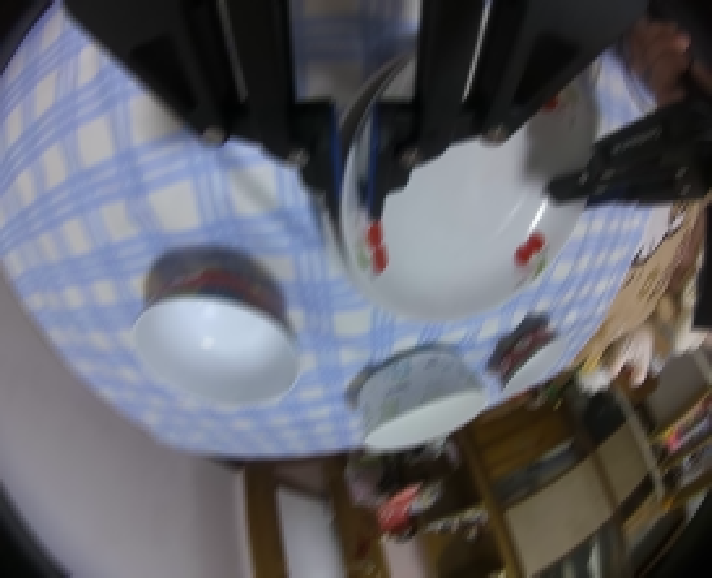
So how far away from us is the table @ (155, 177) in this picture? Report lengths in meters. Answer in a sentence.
The distance from the camera to the table @ (155, 177) is 0.112 m.

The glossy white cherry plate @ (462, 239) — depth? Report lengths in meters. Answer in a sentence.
Measured from the camera, the glossy white cherry plate @ (462, 239) is 0.180 m away.

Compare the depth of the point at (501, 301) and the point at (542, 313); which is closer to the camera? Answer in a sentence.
Between the point at (501, 301) and the point at (542, 313), the one that comes first in depth is the point at (501, 301).

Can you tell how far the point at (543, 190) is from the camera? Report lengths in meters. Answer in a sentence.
Measured from the camera, the point at (543, 190) is 0.162 m away.

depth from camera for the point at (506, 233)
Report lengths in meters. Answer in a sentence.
The point at (506, 233) lies at roughly 0.185 m from the camera.

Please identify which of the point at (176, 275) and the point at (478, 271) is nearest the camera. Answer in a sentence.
Looking at the point at (176, 275) and the point at (478, 271), the camera sits closer to the point at (176, 275).

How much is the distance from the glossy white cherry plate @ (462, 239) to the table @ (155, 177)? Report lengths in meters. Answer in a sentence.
The segment joining the glossy white cherry plate @ (462, 239) and the table @ (155, 177) has a length of 0.198 m.

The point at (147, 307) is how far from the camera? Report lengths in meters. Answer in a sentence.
The image puts the point at (147, 307) at a depth of 0.110 m.

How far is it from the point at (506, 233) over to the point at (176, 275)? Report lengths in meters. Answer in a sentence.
A straight line from the point at (506, 233) to the point at (176, 275) would be 0.240 m long.

